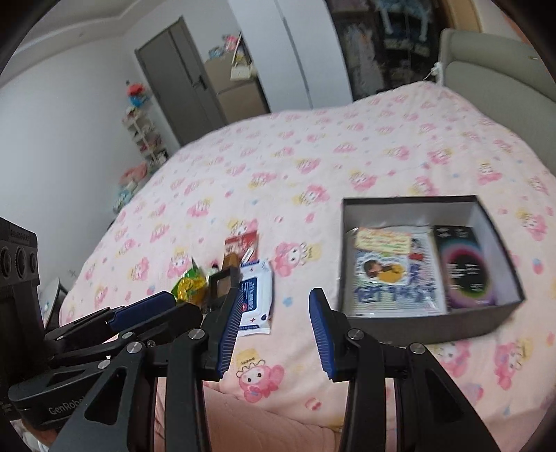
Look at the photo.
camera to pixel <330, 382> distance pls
26.6 cm

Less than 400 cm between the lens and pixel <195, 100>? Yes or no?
yes

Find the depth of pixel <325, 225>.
47.3 cm

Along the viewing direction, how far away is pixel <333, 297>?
35.3 cm

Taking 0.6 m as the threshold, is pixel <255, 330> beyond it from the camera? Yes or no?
no

